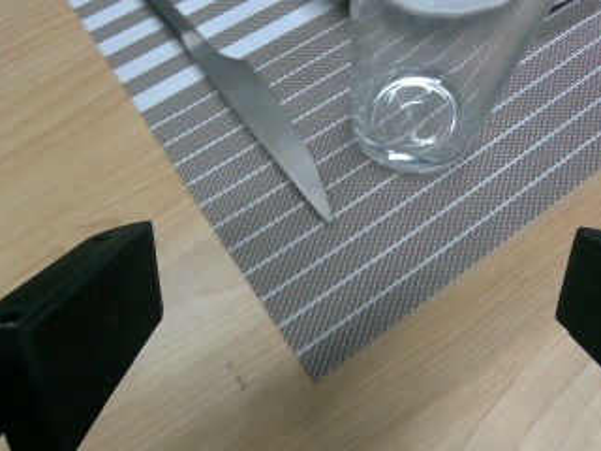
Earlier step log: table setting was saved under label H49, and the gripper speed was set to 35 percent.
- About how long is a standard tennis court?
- About 24 metres
- How much larger is the depth of the surface at (6, 245) than that of the surface at (301, 324)?
- 2.6 cm
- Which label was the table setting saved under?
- It was saved under label H49.
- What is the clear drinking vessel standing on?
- A striped placemat
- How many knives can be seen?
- There is one knife.
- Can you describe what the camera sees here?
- A grey and white striped placemat lies on a light wooden surface, with a metal knife and a clear glass on it. Two black gripper fingers reach in from the left and right edges of the photo.
